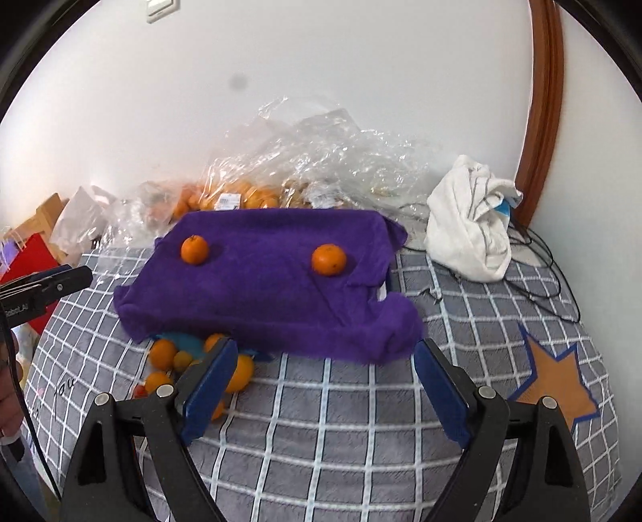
Depth comparison between the surface at column 395, row 450 and the surface at column 253, row 132: which is farther? Answer: the surface at column 253, row 132
At what distance from the camera does the surface at column 341, row 426 appear? Answer: 184 mm
Check which of the surface at column 253, row 472 and the surface at column 438, row 404 is farther from the camera. Answer: the surface at column 253, row 472
Estimate how far from the lens the surface at column 341, row 401 is. Answer: 201 mm
Would you say the surface at column 222, row 412 sits under 300 mm away from the camera? Answer: yes
How much distance lies between the surface at column 395, row 450 and the surface at column 341, row 401, point to point? Answer: 67 mm
